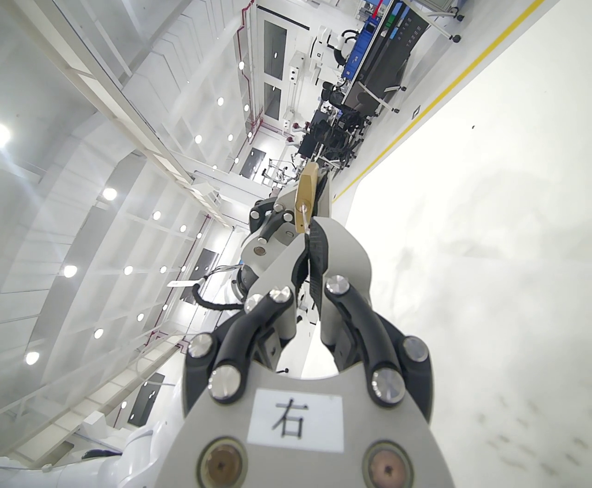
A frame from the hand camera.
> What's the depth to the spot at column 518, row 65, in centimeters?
22.8cm
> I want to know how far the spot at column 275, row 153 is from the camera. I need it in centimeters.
632.6cm
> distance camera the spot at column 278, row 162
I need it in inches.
244.6in
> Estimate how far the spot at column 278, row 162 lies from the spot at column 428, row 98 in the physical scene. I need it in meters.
4.539m
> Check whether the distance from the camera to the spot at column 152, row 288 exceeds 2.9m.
Yes
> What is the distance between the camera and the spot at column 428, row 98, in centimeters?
210.5cm
